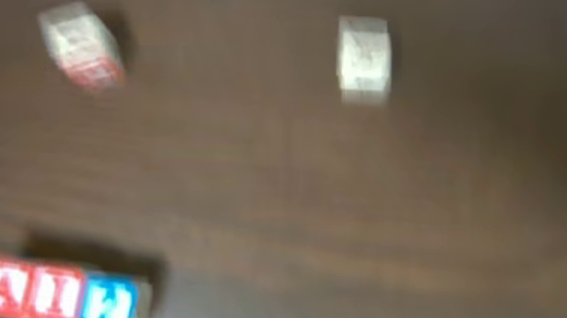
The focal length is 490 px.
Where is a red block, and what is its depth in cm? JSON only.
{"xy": [57, 282], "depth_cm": 28.3}
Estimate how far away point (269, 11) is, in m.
0.346
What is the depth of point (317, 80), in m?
0.340
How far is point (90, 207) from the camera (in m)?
0.319
